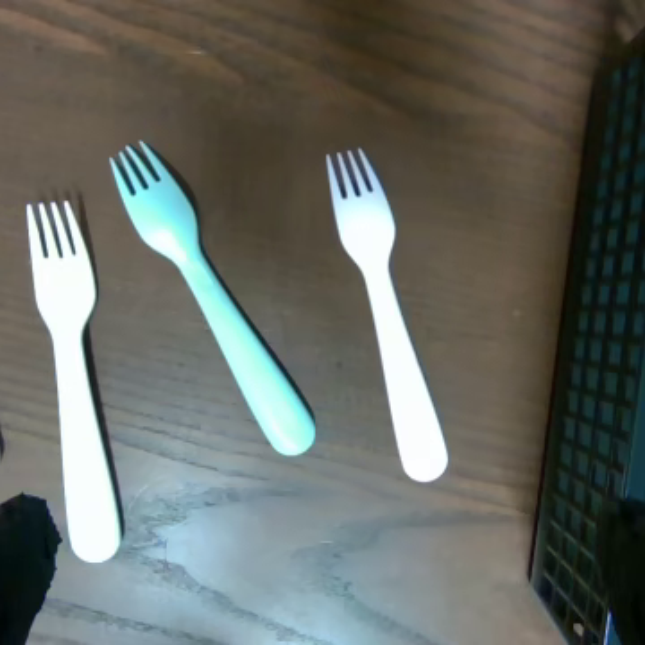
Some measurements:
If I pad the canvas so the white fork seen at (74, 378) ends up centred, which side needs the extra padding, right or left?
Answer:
Left.
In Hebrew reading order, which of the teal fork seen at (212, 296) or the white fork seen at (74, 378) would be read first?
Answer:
The teal fork.
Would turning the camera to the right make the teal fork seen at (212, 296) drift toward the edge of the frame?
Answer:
Yes.
